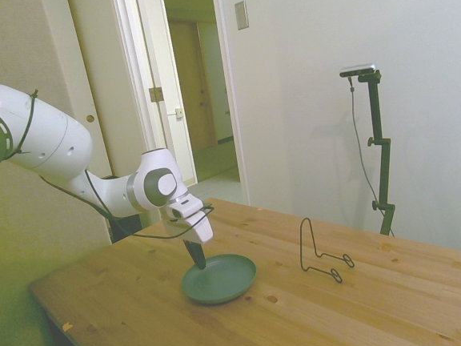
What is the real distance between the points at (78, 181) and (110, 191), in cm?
8.5
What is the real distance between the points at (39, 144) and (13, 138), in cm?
3.5
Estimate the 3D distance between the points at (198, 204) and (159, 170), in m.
0.129
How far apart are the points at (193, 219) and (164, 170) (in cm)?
13.8
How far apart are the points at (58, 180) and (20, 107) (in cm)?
15.6
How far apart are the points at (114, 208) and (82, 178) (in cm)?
10.3
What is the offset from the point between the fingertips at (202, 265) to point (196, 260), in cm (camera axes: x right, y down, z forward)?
-1.3, -1.8, -1.4
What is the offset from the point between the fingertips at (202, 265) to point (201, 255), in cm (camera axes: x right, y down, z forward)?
0.1, -3.2, -1.6
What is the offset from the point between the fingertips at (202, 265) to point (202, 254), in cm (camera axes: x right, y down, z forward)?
0.3, -3.6, -1.5
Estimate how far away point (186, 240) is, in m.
0.861
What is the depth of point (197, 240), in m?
0.795
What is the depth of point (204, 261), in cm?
87.7
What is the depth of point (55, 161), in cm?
50.8
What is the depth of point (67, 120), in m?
0.527
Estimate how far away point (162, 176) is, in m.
0.724
